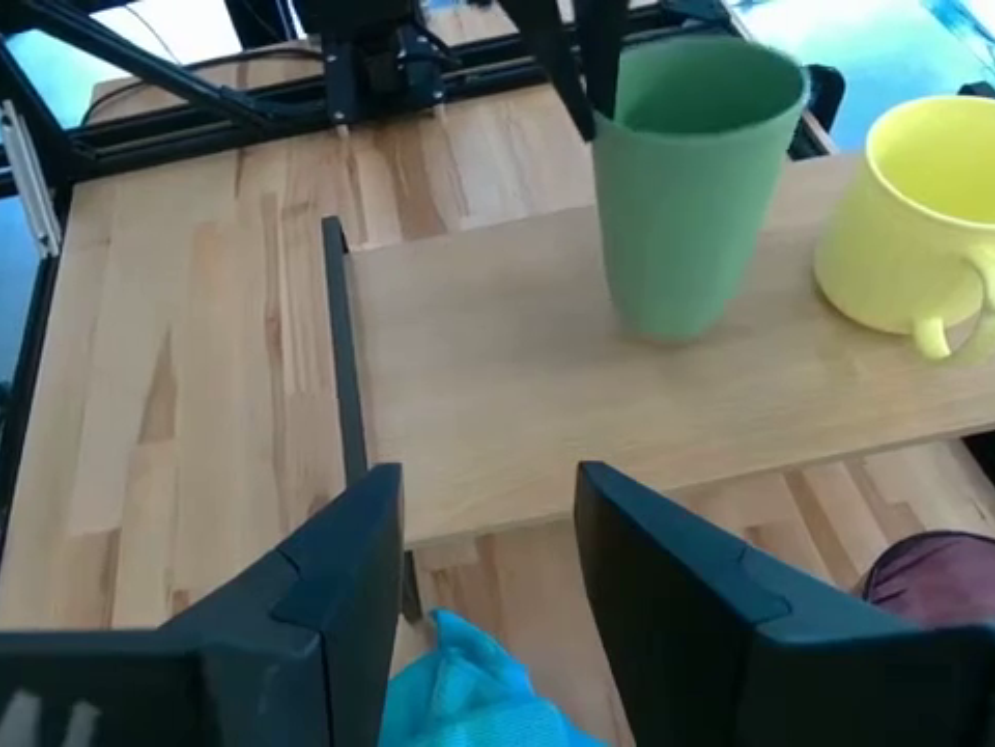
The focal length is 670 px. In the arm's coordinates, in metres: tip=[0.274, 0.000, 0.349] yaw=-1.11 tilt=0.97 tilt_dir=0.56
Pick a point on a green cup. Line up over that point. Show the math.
Green cup: at (691, 189)
Where the gripper would land: (533, 746)
Error right in the picture ≈ 0.081 m
Error up in the picture ≈ 0.171 m
Picture right, in the arm's axes = (cos(yaw), sin(yaw)) = (cos(-1.11), sin(-1.11)) = (0.445, -0.896)
Picture up, in the arm's axes = (-sin(yaw), cos(yaw)) = (0.896, 0.445)
Move = error right × picture right + error up × picture up = 0.081 × (0.445, -0.896) + 0.171 × (0.896, 0.445) = (0.189, 0.004) m
Target = tip + move = (0.274, 0.000) + (0.189, 0.004) = (0.463, 0.004) m
Length of the move = √(0.189² + 0.004²) = 0.189 m
Already lined up (within 0.02 m)? 0.189 ≥ 0.02, so no
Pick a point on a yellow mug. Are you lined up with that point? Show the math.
Yellow mug: at (950, 189)
Where the gripper would land: (533, 746)
Error right in the picture ≈ 0.233 m
Error up in the picture ≈ 0.226 m
Picture right, in the arm's axes = (cos(yaw), sin(yaw)) = (cos(-1.11), sin(-1.11)) = (0.445, -0.896)
Picture up, in the arm's axes = (-sin(yaw), cos(yaw)) = (0.896, 0.445)
Move = error right × picture right + error up × picture up = 0.233 × (0.445, -0.896) + 0.226 × (0.896, 0.445) = (0.306, -0.108) m
Target = tip + move = (0.274, 0.000) + (0.306, -0.108) = (0.580, -0.108) m
Length of the move = √(0.306² + (-0.108)²) = 0.324 m
Lined up (within 0.02 m)? 0.324 ≥ 0.02, so no
